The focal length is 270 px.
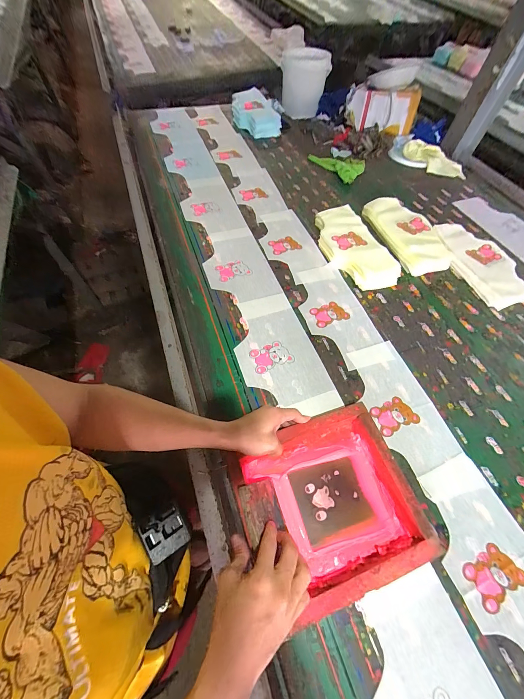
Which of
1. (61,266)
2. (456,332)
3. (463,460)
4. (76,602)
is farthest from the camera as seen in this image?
(61,266)

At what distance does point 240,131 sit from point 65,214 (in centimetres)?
166.9

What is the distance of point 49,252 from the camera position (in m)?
1.33

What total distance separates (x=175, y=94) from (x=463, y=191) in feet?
4.71

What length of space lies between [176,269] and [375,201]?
64.3cm

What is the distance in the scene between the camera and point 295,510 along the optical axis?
0.44 m

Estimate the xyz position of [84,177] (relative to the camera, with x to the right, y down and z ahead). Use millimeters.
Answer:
(-1425, -1377, 2205)

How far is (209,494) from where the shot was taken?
47.0 centimetres

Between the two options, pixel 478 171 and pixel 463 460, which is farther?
pixel 478 171

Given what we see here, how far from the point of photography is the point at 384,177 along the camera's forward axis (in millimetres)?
1008

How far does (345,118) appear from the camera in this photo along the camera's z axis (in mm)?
1157

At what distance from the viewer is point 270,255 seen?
766 millimetres

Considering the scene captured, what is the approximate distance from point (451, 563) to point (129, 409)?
1.759ft

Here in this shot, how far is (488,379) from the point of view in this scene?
1.931 ft

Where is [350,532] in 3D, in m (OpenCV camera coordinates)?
(0.140, 0.290, 0.435)

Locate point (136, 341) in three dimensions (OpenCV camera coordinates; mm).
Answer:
(-788, -49, 1719)

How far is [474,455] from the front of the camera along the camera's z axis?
1.649 feet

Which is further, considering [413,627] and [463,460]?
[463,460]

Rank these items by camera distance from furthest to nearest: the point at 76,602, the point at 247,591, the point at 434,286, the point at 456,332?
the point at 434,286 > the point at 456,332 > the point at 247,591 > the point at 76,602

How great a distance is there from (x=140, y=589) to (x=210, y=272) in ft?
2.04

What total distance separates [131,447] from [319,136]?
1.43m

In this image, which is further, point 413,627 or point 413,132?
point 413,132

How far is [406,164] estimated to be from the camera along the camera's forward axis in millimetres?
1056
